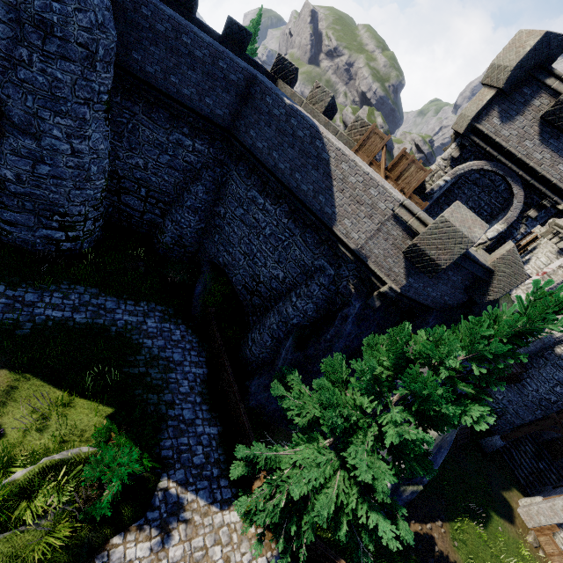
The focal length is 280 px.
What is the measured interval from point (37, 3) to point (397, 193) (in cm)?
1272

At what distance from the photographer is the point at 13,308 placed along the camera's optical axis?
35.2ft

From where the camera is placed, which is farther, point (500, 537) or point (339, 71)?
point (339, 71)

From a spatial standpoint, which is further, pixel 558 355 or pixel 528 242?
pixel 528 242

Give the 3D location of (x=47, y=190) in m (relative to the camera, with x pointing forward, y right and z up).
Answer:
(11.43, -9.48, 3.70)

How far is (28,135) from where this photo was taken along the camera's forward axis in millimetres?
10195

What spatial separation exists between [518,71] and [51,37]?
52.7ft

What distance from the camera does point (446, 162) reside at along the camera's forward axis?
12922 millimetres

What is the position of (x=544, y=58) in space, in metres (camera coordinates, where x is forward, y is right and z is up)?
(10.16, 9.51, 8.05)

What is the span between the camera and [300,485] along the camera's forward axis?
6.99 metres

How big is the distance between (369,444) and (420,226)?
7.20 metres

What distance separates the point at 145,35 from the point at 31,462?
48.6 feet

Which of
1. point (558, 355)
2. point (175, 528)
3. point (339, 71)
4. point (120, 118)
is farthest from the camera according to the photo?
point (339, 71)

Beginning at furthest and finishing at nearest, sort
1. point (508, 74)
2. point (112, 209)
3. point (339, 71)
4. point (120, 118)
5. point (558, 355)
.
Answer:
1. point (339, 71)
2. point (558, 355)
3. point (112, 209)
4. point (120, 118)
5. point (508, 74)

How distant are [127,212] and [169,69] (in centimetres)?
793

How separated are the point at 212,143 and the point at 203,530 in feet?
50.0

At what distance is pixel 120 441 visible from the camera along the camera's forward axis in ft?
26.5

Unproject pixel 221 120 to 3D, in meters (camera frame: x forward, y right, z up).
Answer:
(13.04, -2.79, 7.44)

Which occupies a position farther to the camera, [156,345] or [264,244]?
[264,244]

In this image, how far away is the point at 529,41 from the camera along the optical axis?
10062 millimetres

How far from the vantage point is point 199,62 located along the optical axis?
37.9 ft

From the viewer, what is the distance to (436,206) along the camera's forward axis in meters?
17.0

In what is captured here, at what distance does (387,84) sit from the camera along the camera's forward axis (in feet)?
256
